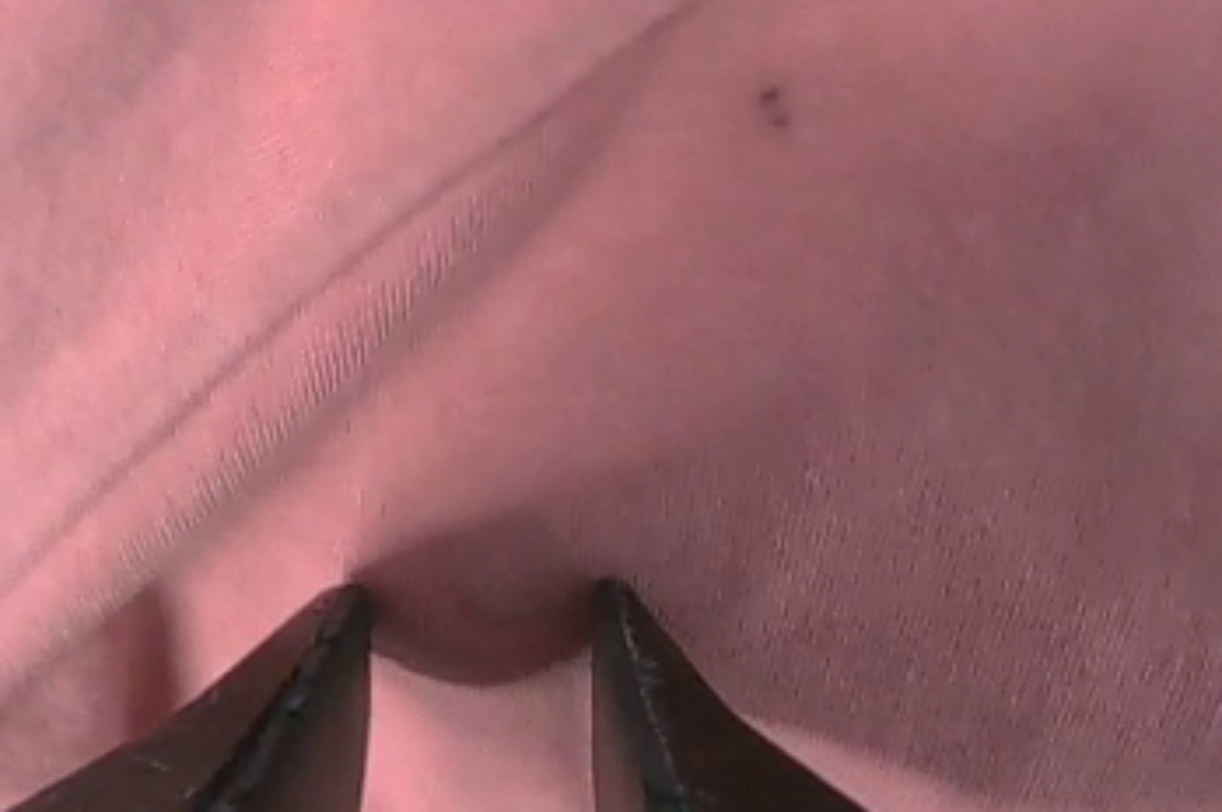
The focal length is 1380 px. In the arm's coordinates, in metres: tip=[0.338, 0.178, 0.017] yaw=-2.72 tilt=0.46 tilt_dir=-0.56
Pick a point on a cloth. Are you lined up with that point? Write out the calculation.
Cloth: at (905, 145)
Where the gripper would land: (476, 625)
Gap right in the image ~ 0.038 m
Gap up in the image ~ 0.054 m
Image right, in the arm's axes = (cos(yaw), sin(yaw)) = (cos(-2.72), sin(-2.72)) = (-0.912, -0.409)
Image up, in the arm's axes = (-sin(yaw), cos(yaw)) = (0.409, -0.912)
Move = gap right * image right + gap up * image up = 0.038 * (-0.912, -0.409) + 0.054 * (0.409, -0.912) = (-0.013, -0.065) m
Target = tip + move = (0.338, 0.178) + (-0.013, -0.065) = (0.325, 0.113) m
Length of the move = sqrt((-0.013)**2 + (-0.065)**2) = 0.066 m
Lined up (within 0.02 m)? 0.066 >= 0.02, so no
